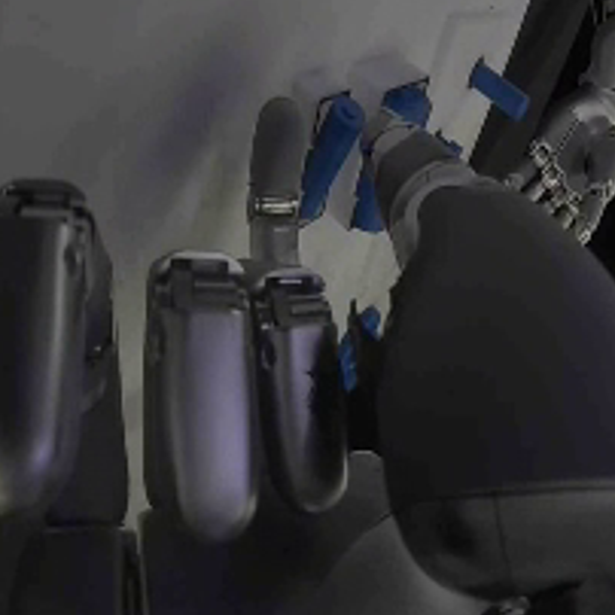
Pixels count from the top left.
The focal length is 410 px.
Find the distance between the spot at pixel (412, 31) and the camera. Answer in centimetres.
Estimated at 18.8 centimetres.
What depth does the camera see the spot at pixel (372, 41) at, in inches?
The depth is 6.7 inches.
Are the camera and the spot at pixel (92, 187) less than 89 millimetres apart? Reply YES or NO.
NO
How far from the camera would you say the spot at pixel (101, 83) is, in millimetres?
Roughly 97 millimetres.
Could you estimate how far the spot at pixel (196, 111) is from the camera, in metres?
The depth is 0.128 metres.
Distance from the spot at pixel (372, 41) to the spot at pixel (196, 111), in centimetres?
The distance is about 9.2 centimetres.
